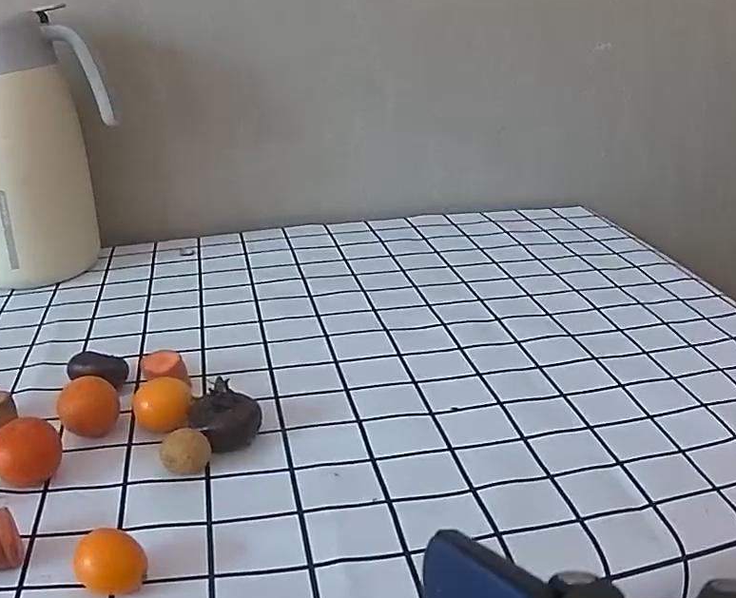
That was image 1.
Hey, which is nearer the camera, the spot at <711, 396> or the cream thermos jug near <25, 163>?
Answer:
I'd say the spot at <711, 396>.
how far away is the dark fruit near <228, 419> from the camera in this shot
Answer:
Somewhere near 39.3 cm.
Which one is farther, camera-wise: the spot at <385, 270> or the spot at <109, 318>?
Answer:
The spot at <385, 270> is the farther one.
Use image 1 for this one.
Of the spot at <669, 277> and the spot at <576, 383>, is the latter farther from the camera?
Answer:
no
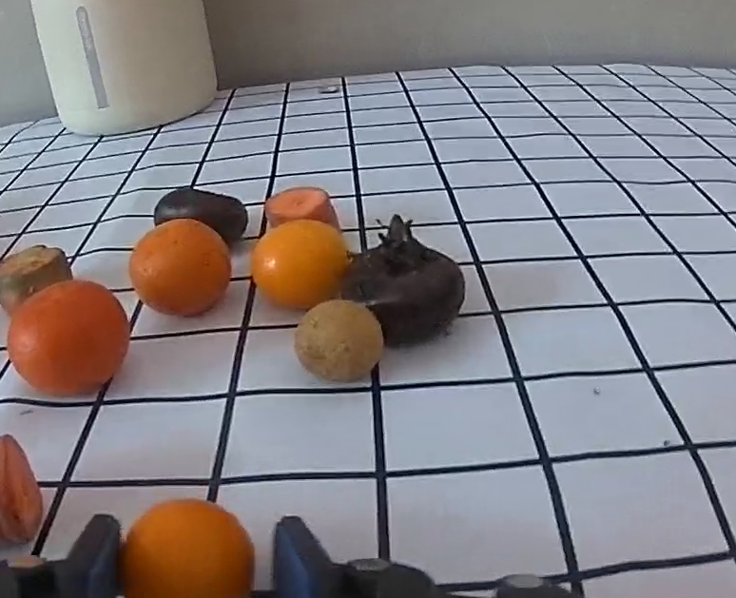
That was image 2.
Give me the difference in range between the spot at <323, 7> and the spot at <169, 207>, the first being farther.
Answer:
27.5 cm.
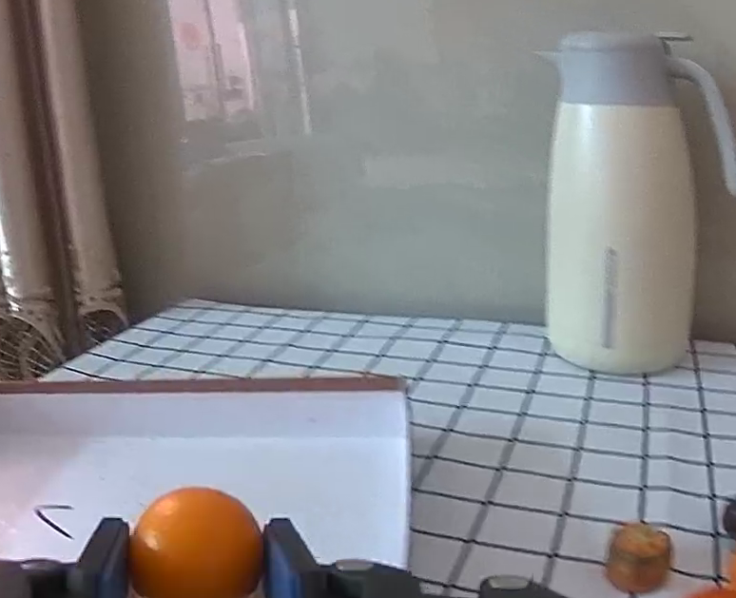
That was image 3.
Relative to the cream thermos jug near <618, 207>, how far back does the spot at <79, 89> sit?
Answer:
21.8 cm more distance.
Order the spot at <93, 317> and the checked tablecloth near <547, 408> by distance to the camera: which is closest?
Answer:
Going with the checked tablecloth near <547, 408>.
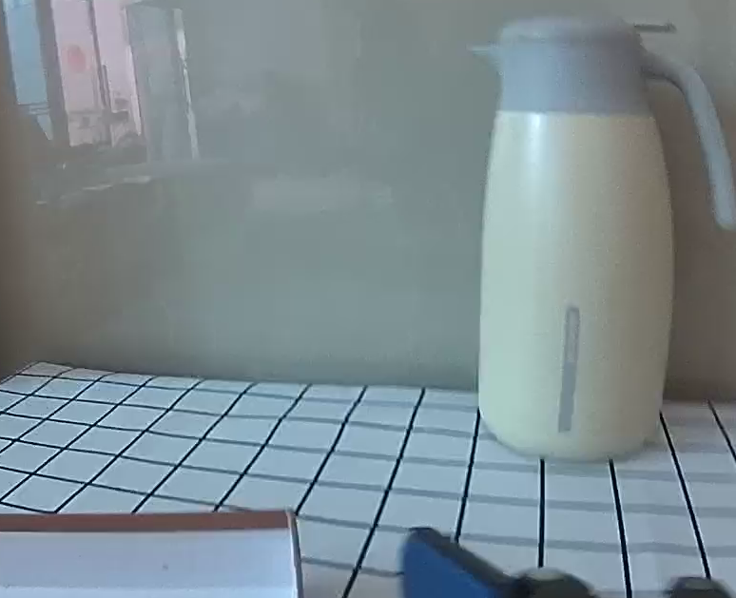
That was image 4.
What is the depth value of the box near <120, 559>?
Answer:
30.4 cm or so.
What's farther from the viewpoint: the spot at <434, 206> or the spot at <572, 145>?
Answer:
The spot at <434, 206> is the more distant one.
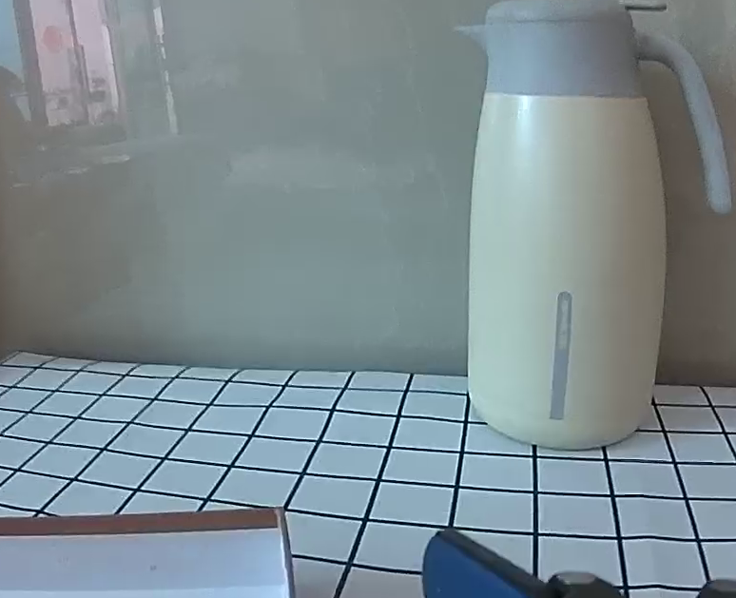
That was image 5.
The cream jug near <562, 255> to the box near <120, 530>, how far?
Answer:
The distance is about 27.7 cm.
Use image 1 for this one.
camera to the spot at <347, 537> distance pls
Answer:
I'd estimate 33.4 cm.
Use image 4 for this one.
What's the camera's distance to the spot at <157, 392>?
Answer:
The camera is 56.1 cm from the spot at <157, 392>.
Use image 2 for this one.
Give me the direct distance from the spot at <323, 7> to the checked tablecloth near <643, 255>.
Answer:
Close to 39.6 cm.
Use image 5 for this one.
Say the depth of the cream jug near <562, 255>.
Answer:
The camera is 39.6 cm from the cream jug near <562, 255>.
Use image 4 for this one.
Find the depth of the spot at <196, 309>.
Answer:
About 59.9 cm.
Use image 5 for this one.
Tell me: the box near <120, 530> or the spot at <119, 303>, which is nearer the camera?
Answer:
The box near <120, 530> is closest.
